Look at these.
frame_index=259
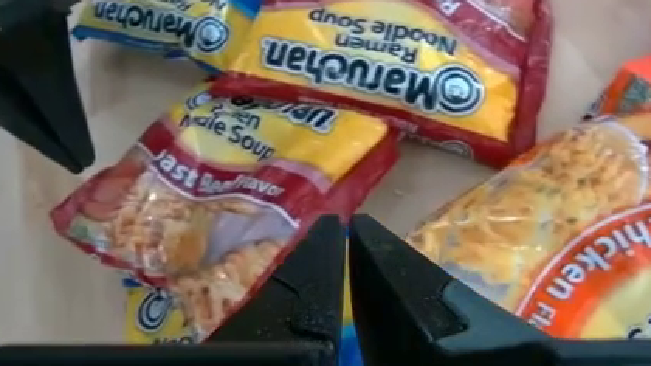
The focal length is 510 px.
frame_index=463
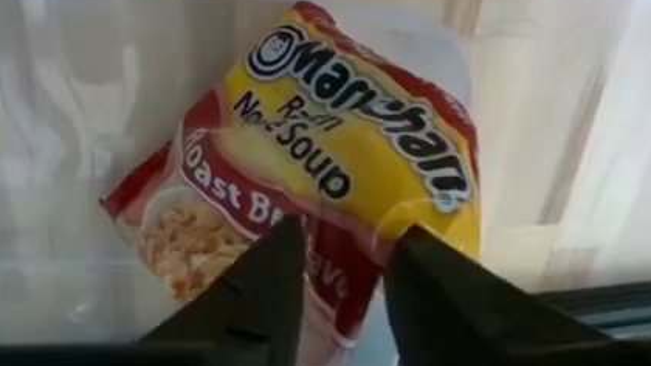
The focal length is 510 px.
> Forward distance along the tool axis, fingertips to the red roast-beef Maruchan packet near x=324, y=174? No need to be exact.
The forward offset of the red roast-beef Maruchan packet near x=324, y=174 from the gripper's fingertips along the tool axis is 1 centimetre.
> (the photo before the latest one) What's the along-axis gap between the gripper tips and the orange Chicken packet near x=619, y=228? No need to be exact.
Projected onto the approach axis, the distance from the fingertips to the orange Chicken packet near x=619, y=228 comes to 5 centimetres.
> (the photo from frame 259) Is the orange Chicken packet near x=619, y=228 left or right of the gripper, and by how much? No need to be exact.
To line the gripper up with the orange Chicken packet near x=619, y=228, it needs to move 10 centimetres to the right.
